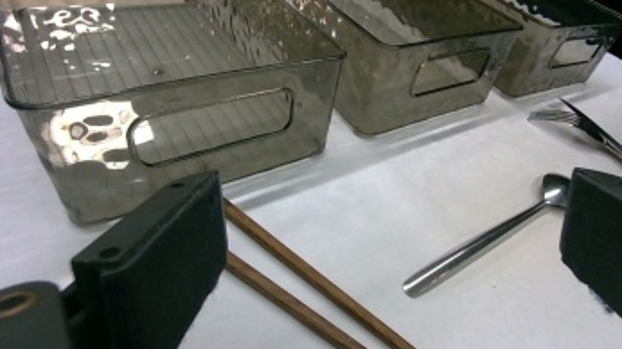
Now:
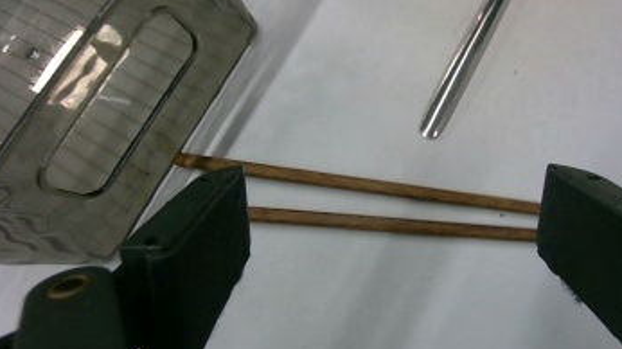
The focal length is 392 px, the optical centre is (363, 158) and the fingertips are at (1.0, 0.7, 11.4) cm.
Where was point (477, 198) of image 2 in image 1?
out of view
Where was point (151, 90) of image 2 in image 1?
[220, 139]
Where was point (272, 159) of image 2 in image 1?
[277, 234]
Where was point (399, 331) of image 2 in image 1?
out of view
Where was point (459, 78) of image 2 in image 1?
[450, 265]
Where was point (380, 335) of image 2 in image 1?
out of view
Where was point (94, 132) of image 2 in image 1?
[172, 134]
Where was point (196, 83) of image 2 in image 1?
[256, 154]
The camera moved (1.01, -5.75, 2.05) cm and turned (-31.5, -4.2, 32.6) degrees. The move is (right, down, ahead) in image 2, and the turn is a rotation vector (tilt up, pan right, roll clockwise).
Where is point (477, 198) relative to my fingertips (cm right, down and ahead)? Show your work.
Match in image 1: out of view, so can't triangulate
Depth ≈ 17.1 cm
Right of the camera = (x − centre x) × depth ÷ focal length = (477 − 363) × 17.1 ÷ 392 = 5.0 cm
Down from the camera = (y − centre y) × depth ÷ focal length = (198 − 158) × 17.1 ÷ 392 = 1.7 cm
Offset = (right, down, depth) − fingertips = (5.0, 1.7, 17.1) − (1.0, 0.7, 11.4) = (4.0, 1.0, 5.7) cm
Between the fingers? no
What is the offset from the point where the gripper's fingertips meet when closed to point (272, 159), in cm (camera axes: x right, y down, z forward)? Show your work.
Match in image 1: (277, 234)
Lens distortion: small
Without the rotation = (277, 234) rotated by (31.5, 4.2, -32.6) degrees = (298, 52)
Parallax in y = 52 − 159 = -107 px
Pixels from centre = 52 − 158 = -106 px
Depth = (focal length × move down − pixels from centre × move ahead) ÷ parallax = (392 × (-5.75) − (-106) × 2.05) ÷ (-107) = (-2254 − (-217.3)) ÷ (-107) = -2036.7 ÷ (-107) = 19.0 cm
Right of the camera = (x − centre x) × depth ÷ focal length = (272 − 363) × 19.0 ÷ 392 = -4.4 cm
Down from the camera = (y − centre y) × depth ÷ focal length = (159 − 158) × 19.0 ÷ 392 = 0.0 cm
Offset = (right, down, depth) − fingertips = (-4.4, 0.0, 19.0) − (1.0, 0.7, 11.4) = (-5.4, -0.7, 7.6) cm
Between the fingers? no
